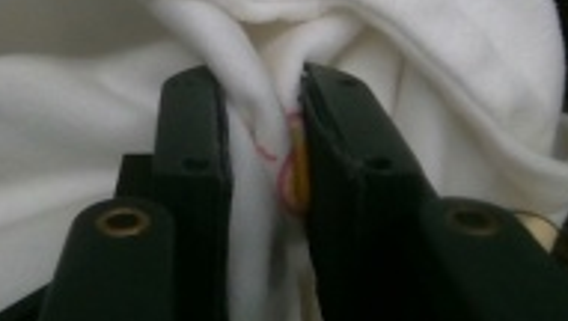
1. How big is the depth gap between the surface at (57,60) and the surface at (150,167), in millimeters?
around 27 mm
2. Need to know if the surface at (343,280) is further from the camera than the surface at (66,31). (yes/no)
no
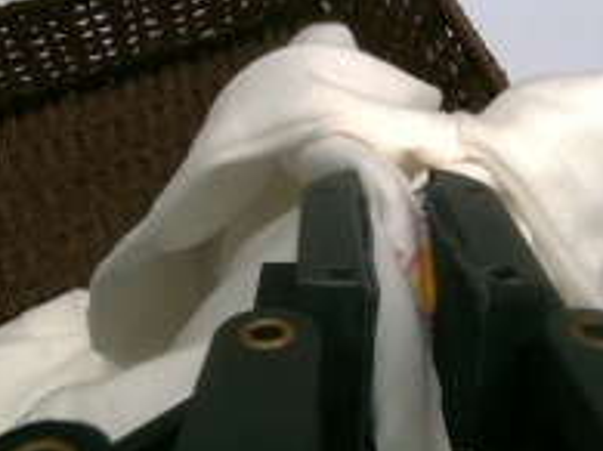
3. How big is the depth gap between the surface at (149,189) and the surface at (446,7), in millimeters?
around 83 mm
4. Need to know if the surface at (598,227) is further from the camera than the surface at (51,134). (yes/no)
no
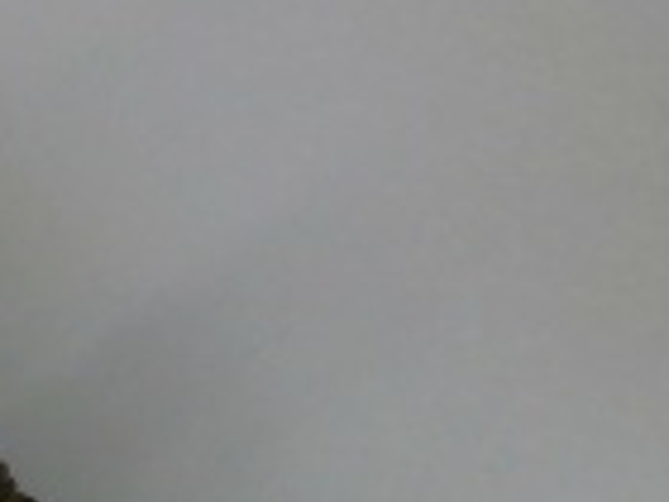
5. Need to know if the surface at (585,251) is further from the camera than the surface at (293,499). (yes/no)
yes
